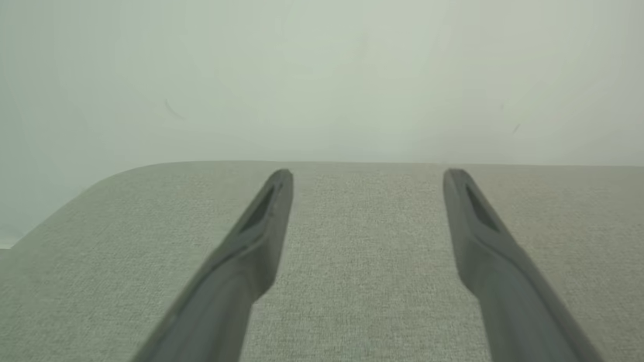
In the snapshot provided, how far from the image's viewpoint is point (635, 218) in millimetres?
331

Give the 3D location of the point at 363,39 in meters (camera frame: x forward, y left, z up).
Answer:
(0.573, -0.065, 0.220)

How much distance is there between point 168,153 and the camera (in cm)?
68.8

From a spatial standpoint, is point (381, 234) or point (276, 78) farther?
point (276, 78)

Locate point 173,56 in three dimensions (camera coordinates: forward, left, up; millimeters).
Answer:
(613, 233, 199)

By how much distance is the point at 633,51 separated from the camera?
1.751 feet

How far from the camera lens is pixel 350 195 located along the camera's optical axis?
15.49 inches

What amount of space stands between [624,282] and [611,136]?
46.2cm

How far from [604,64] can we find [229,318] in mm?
707

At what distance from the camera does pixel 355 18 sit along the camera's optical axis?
1.839 feet

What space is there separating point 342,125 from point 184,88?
0.873 ft

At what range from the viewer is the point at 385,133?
63.3 cm

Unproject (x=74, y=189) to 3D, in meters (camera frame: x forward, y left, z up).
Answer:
(0.737, 0.457, -0.015)

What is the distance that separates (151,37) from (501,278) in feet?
2.161

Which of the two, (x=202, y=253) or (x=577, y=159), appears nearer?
(x=202, y=253)

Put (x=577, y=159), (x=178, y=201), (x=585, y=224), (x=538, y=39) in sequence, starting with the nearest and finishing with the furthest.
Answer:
1. (x=585, y=224)
2. (x=178, y=201)
3. (x=538, y=39)
4. (x=577, y=159)

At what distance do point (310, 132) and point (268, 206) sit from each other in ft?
1.827

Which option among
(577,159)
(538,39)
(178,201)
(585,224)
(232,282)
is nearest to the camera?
(232,282)

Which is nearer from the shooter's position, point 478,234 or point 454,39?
point 478,234

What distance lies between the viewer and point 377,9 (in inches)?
21.75

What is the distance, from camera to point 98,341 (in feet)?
0.851

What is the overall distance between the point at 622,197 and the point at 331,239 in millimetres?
326

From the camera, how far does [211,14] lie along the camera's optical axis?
58.1cm
